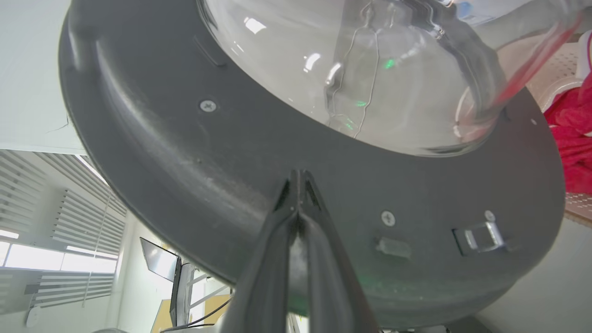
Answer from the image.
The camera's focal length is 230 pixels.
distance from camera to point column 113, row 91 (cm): 12.7
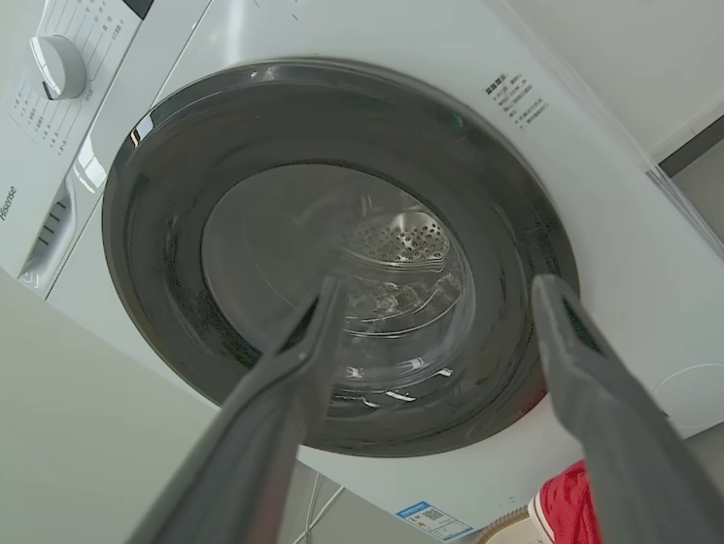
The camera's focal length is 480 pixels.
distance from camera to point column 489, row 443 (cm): 62.9
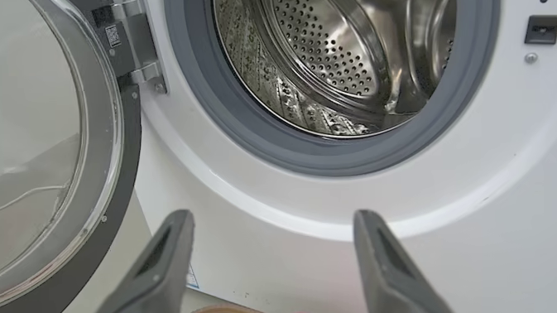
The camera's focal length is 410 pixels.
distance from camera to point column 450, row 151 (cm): 41.5
